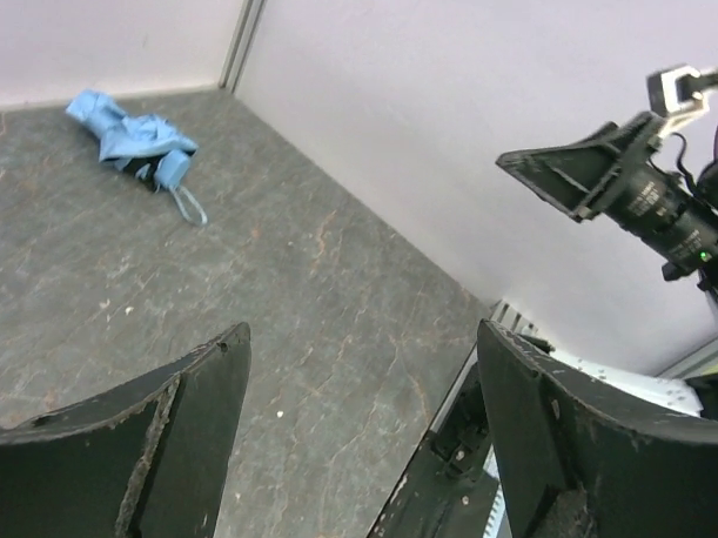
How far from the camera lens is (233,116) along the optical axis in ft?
2.93

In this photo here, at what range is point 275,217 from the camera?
2.435ft

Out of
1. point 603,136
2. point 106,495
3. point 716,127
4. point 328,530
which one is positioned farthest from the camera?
point 716,127

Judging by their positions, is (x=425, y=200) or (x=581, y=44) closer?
(x=581, y=44)

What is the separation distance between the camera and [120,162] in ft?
2.09

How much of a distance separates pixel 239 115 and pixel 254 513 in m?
0.73

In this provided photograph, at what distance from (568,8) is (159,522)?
79.3 cm

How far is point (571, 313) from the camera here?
838 mm

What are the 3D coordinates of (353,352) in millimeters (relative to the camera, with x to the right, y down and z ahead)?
(-8, 113, 622)

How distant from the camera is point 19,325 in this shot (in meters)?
0.45

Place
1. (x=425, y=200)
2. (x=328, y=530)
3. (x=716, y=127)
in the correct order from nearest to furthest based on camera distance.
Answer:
(x=328, y=530)
(x=716, y=127)
(x=425, y=200)

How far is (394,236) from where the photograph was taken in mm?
870

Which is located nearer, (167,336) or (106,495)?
(106,495)

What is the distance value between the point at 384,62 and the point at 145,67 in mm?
420

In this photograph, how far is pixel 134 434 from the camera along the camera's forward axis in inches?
2.98

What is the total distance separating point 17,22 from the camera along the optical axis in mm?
605

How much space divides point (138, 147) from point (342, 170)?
0.41 meters

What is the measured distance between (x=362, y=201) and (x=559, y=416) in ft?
2.74

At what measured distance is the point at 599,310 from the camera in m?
0.81

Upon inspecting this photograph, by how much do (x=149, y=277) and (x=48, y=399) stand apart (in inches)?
7.01

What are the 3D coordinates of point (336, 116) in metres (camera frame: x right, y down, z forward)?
(-0.043, -0.297, 0.902)

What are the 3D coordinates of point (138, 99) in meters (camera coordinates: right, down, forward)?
(-0.375, -0.288, 0.786)

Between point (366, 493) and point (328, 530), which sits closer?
point (328, 530)
